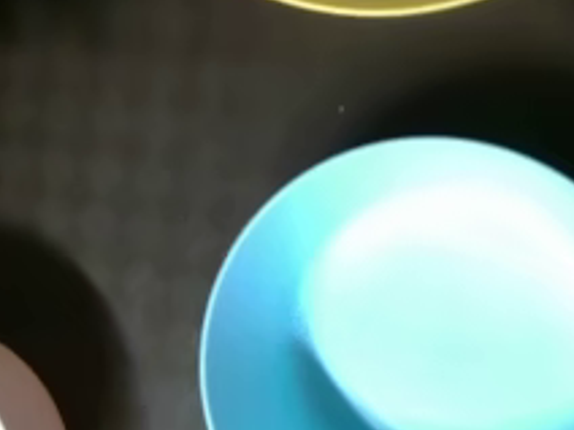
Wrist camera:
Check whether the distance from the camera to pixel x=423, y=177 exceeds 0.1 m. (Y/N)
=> Y
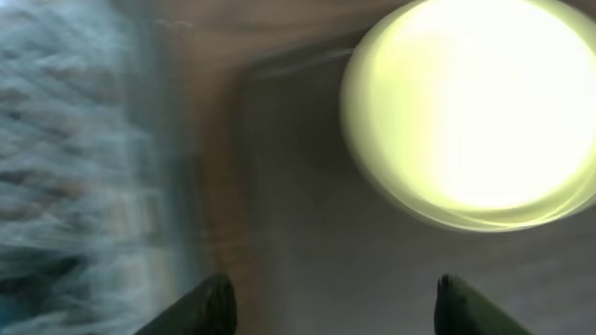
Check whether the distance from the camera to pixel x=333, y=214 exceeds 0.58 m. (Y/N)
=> N
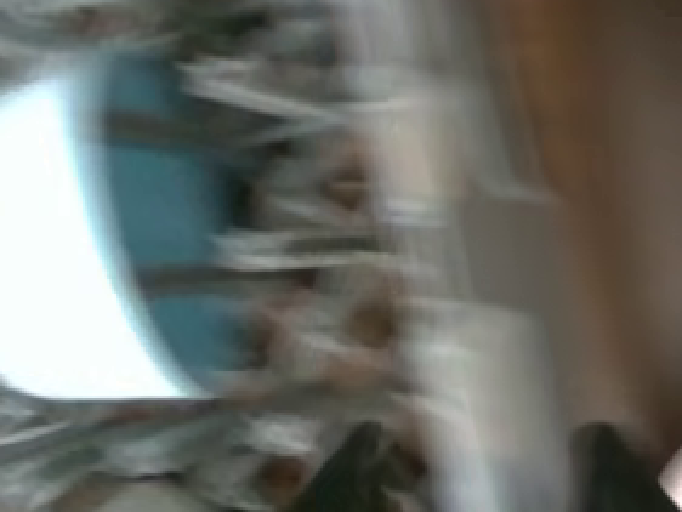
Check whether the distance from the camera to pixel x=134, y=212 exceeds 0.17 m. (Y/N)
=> Y
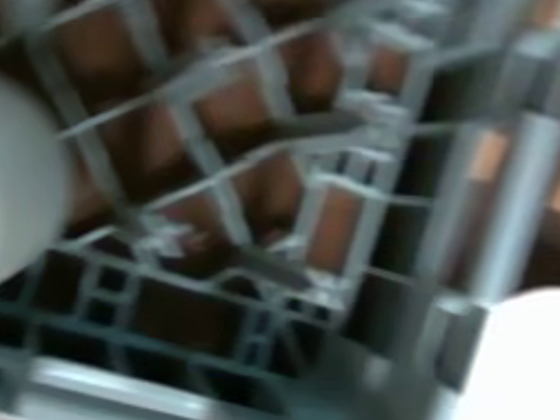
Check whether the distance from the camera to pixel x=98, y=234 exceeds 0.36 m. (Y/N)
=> N
